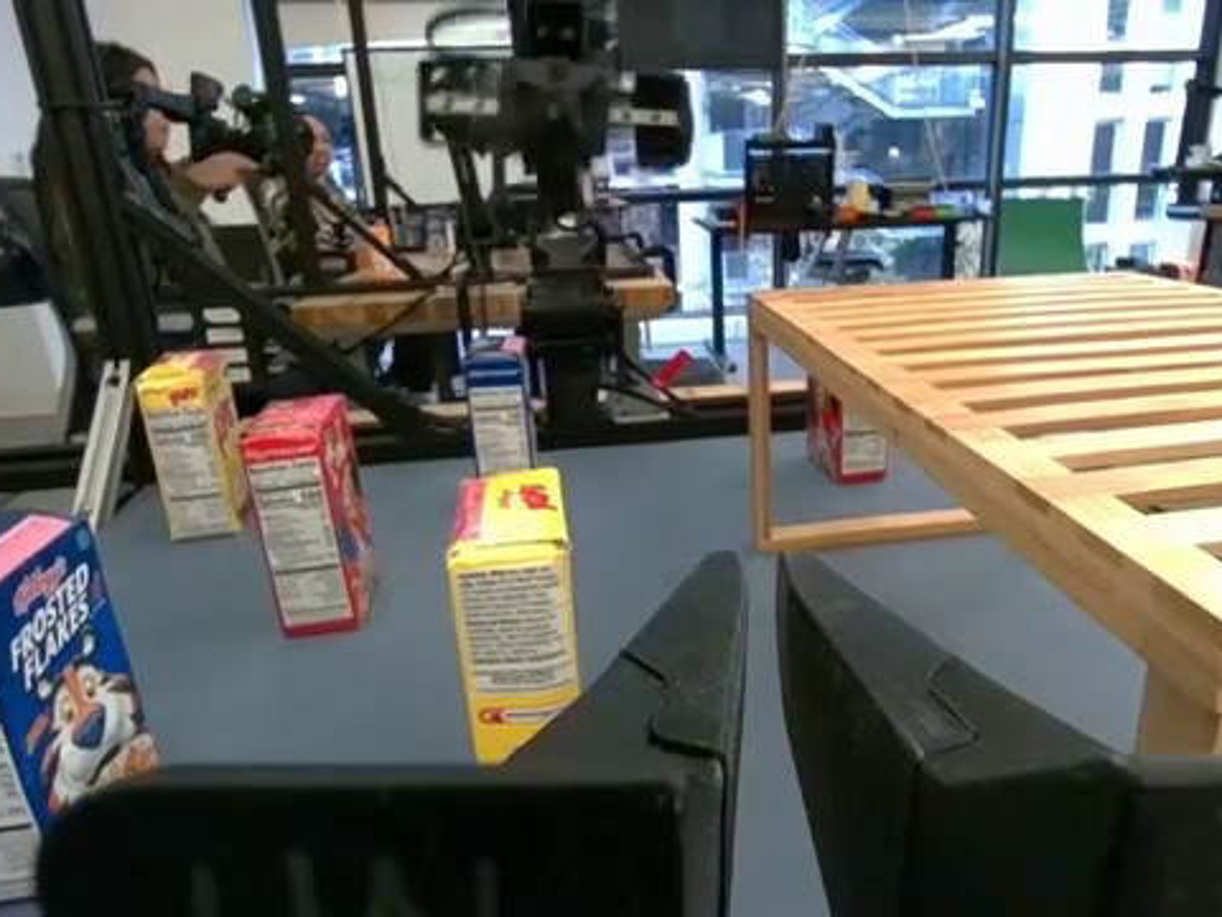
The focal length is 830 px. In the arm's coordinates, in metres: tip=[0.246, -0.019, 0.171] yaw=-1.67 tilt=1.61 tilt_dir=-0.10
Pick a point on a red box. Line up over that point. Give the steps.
Red box: pixel (296, 436)
Where the gripper would land: (772, 755)
Gap right in the image ~ -0.222 m
Gap up in the image ~ 0.319 m
Image right, in the arm's axes = (cos(yaw), sin(yaw)) = (cos(-1.67), sin(-1.67)) = (-0.099, -0.995)
Image up, in the arm's axes = (-sin(yaw), cos(yaw)) = (0.995, -0.099)
Move = gap right * image right + gap up * image up = -0.222 * (-0.099, -0.995) + 0.319 * (0.995, -0.099) = (0.339, 0.189) m
New position = tip + move = (0.246, -0.019) + (0.339, 0.189) = (0.585, 0.170) m
Distance to move = sqrt(0.339**2 + 0.189**2) = 0.388 m
Lined up to begin with (within 0.02 m)? 0.388 >= 0.02, so no
